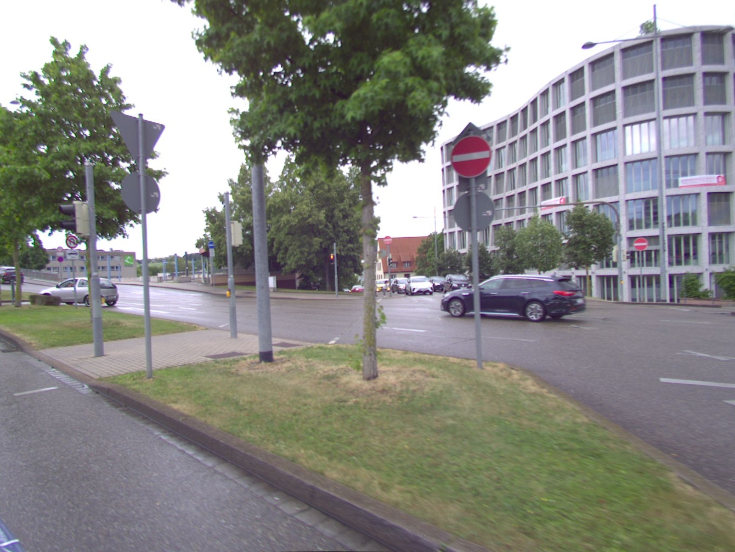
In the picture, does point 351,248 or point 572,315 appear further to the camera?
point 351,248

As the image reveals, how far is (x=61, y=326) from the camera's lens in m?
12.7

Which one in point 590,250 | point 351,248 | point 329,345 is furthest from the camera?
point 351,248

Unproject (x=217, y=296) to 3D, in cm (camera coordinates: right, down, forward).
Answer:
(-1164, 150, 3479)

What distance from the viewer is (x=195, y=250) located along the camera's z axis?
38.7 m

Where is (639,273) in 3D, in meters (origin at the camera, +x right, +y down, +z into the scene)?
(26.21, -0.26, 46.40)

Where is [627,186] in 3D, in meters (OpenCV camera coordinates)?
(25.50, -8.60, 47.19)

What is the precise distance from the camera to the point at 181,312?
19902mm

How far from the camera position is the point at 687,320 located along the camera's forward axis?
1433 centimetres

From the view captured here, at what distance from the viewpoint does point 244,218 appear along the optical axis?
129 feet

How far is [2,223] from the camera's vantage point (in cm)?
1716

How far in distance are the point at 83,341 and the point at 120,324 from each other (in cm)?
287

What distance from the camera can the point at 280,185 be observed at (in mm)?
37761

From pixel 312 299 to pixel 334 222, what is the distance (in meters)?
7.90

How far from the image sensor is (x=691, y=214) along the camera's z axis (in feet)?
148

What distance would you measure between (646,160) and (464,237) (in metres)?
30.9

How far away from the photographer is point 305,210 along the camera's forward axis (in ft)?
105

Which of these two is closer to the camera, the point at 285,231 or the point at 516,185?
the point at 285,231

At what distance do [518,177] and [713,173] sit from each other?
22.3 meters

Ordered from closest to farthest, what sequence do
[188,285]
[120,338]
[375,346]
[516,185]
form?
[375,346] < [120,338] < [188,285] < [516,185]

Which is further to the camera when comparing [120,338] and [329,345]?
[120,338]

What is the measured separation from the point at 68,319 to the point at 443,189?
230ft

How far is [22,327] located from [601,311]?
16.8 meters
